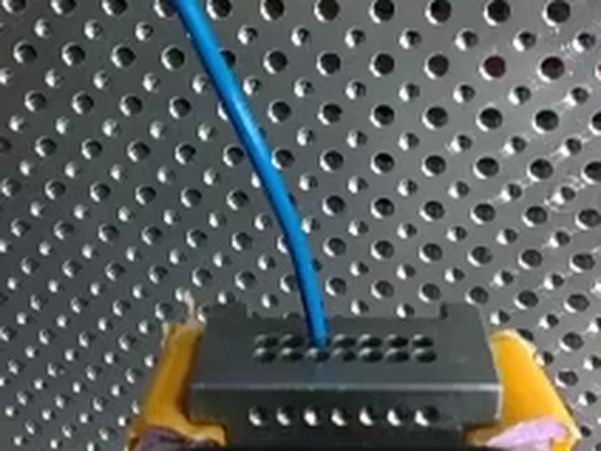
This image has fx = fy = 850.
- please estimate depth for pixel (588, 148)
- Close to 0.315 meters.
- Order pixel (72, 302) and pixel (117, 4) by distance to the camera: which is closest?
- Pixel (117, 4), it seems.
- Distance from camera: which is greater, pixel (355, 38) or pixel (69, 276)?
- My answer is pixel (69, 276).
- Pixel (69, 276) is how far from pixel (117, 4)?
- About 0.131 meters apart.
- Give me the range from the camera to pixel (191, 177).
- Depth: 0.353 meters.
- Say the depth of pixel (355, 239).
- 0.354 meters from the camera.
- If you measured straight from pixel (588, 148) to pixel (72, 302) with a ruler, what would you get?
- I get 0.238 meters.
